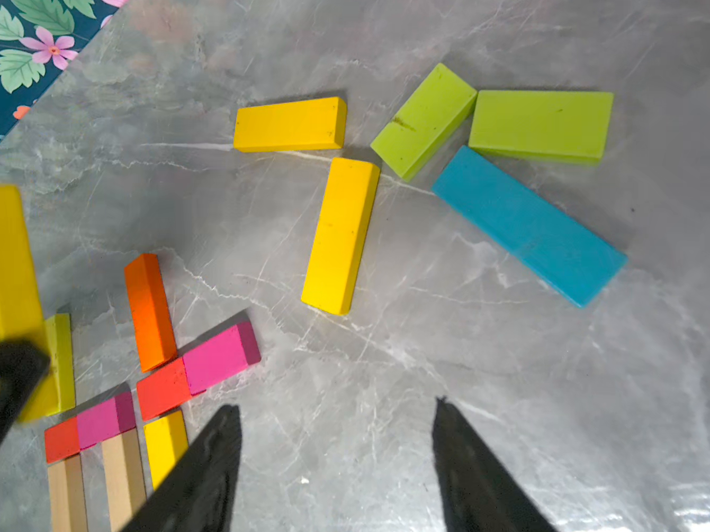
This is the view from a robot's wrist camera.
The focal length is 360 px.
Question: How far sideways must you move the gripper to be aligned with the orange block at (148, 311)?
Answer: 150 mm to the left

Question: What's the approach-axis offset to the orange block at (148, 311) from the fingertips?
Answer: 175 mm

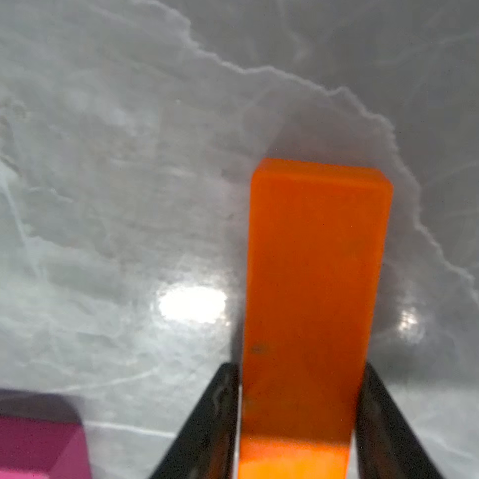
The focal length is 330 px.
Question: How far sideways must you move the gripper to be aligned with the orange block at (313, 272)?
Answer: 7 mm to the right

